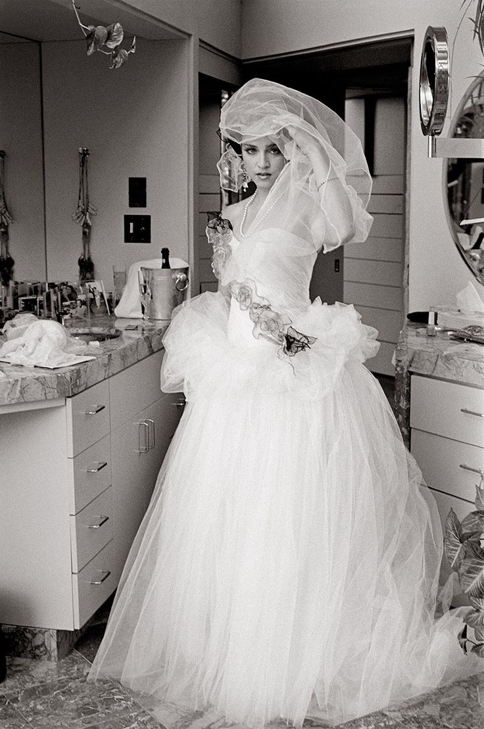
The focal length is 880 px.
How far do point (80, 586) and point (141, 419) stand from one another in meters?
0.71

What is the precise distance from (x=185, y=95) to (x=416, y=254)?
1228 mm

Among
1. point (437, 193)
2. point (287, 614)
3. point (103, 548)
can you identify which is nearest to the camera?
point (287, 614)

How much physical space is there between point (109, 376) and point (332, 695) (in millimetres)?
1221

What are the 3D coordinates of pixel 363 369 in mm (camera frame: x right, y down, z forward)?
(375, 16, 2693)

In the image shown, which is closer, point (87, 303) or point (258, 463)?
point (258, 463)

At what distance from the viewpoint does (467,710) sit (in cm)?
250

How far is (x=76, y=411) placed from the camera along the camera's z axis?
267cm

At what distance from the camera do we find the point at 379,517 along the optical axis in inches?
103

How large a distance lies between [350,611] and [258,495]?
1.40 ft

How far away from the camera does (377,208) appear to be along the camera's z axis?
5.81m

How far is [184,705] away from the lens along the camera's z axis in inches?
98.3

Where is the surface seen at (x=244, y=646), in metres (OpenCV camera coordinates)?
(0.01, 0.78, 2.43)

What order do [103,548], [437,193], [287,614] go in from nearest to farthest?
[287,614] → [103,548] → [437,193]

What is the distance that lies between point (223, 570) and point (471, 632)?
0.82 meters

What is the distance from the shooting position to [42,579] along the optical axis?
8.98ft

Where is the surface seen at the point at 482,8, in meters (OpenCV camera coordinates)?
(0.83, -1.23, 3.03)

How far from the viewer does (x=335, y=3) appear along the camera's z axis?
12.8 ft

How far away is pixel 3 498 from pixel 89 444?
0.31 metres

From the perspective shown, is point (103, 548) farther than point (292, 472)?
Yes

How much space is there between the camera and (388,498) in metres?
2.65

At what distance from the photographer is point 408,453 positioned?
110 inches

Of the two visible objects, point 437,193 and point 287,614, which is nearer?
point 287,614
